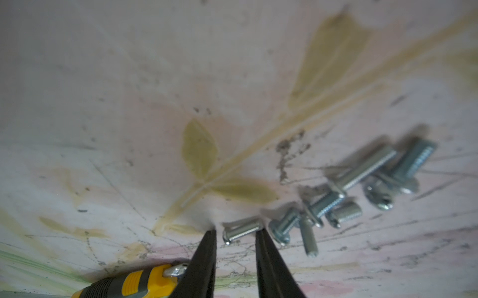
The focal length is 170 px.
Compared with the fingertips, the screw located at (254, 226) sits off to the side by 1.0 cm right.
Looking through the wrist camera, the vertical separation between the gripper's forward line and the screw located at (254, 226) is 1.2 cm up.
